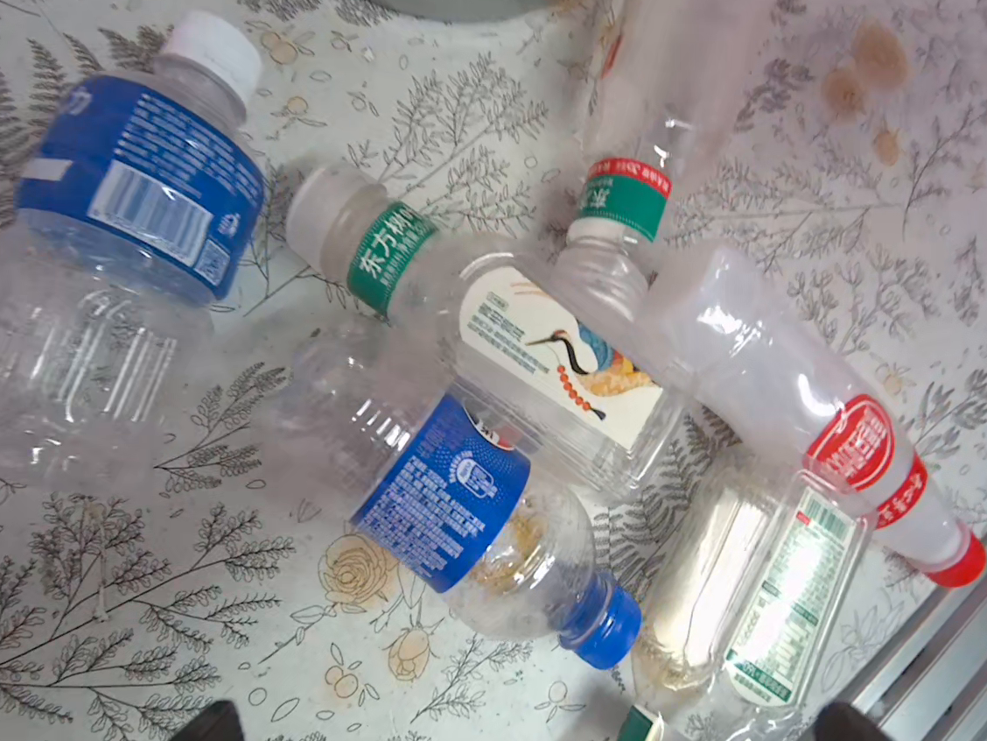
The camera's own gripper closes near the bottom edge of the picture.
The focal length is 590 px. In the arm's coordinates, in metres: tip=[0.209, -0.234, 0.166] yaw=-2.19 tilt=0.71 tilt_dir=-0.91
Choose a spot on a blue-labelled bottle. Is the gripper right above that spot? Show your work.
Blue-labelled bottle: at (142, 191)
Going straight down, the gripper lands at: (437, 611)
Gap right in the image ≈ -0.101 m
Gap up in the image ≈ 0.127 m
Image right, in the arm's axes = (cos(yaw), sin(yaw)) = (cos(-2.19), sin(-2.19)) = (-0.580, -0.814)
Image up, in the arm's axes = (-sin(yaw), cos(yaw)) = (0.814, -0.580)
Move = gap right × image right + gap up × image up = -0.101 × (-0.580, -0.814) + 0.127 × (0.814, -0.580) = (0.162, 0.009) m
Goal = tip + move = (0.209, -0.234) + (0.162, 0.009) = (0.371, -0.225) m
Distance to move = √(0.162² + 0.009²) = 0.162 m
Lined up (within 0.02 m)? 0.162 ≥ 0.02, so no
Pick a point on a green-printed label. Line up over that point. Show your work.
Green-printed label: at (398, 231)
Going straight down, the gripper lands at: (437, 611)
Gap right in the image ≈ -0.022 m
Gap up in the image ≈ 0.131 m
Image right, in the arm's axes = (cos(yaw), sin(yaw)) = (cos(-2.19), sin(-2.19)) = (-0.580, -0.814)
Image up, in the arm's axes = (-sin(yaw), cos(yaw)) = (0.814, -0.580)
Move = gap right × image right + gap up × image up = -0.022 × (-0.580, -0.814) + 0.131 × (0.814, -0.580) = (0.119, -0.058) m
Goal = tip + move = (0.209, -0.234) + (0.119, -0.058) = (0.328, -0.292) m
Distance to move = √(0.119² + (-0.058)²) = 0.132 m
Lined up before the move (within 0.02 m)? 0.132 ≥ 0.02, so no
